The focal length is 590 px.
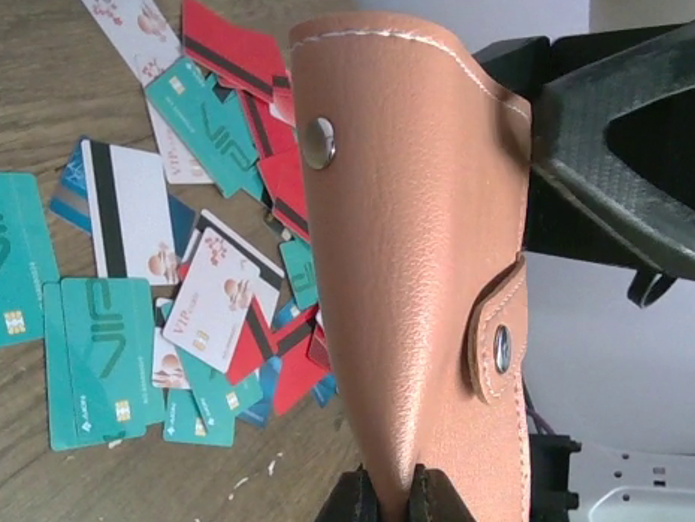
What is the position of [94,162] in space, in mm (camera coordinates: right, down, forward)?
(-146, -57, 352)

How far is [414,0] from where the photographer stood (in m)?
0.675

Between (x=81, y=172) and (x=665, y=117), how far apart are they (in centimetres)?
31.0

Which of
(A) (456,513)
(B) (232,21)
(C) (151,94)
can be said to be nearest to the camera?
(A) (456,513)

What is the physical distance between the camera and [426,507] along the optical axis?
7.3 centimetres

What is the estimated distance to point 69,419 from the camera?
1.006 ft

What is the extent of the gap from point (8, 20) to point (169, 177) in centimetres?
11.7

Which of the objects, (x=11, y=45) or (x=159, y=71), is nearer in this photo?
(x=11, y=45)

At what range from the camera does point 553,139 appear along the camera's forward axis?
10.0 centimetres

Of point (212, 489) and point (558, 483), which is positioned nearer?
point (212, 489)

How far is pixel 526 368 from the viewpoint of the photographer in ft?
2.650

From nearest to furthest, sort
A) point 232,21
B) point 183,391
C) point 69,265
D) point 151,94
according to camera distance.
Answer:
point 69,265
point 183,391
point 151,94
point 232,21

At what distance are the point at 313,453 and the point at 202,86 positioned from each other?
0.284 metres

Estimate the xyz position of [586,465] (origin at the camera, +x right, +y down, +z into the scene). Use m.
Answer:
(0.191, 0.164, 0.447)

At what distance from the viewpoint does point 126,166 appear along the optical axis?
1.213 feet

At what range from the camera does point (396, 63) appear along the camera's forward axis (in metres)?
0.075

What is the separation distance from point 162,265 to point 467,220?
31.9cm

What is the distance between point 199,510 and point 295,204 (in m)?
0.242

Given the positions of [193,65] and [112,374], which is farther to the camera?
[193,65]

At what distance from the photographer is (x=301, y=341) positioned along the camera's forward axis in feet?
1.511

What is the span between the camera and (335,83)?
7.7cm

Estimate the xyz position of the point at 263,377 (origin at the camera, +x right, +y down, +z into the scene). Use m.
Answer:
(-0.059, 0.083, 0.419)

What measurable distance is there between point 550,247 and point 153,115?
0.304m
